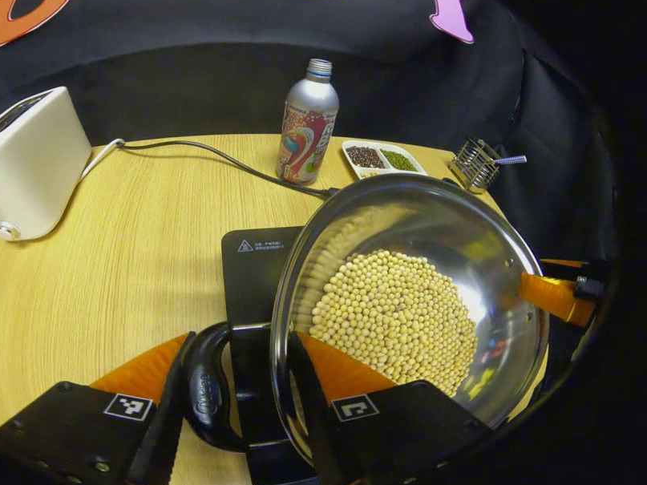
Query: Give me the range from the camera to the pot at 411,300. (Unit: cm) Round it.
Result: 23
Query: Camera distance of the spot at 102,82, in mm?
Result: 244
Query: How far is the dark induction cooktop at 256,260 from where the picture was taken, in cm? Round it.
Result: 20
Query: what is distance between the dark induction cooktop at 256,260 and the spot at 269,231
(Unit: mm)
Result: 35
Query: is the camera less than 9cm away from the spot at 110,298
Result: no
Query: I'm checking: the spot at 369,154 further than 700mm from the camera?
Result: no
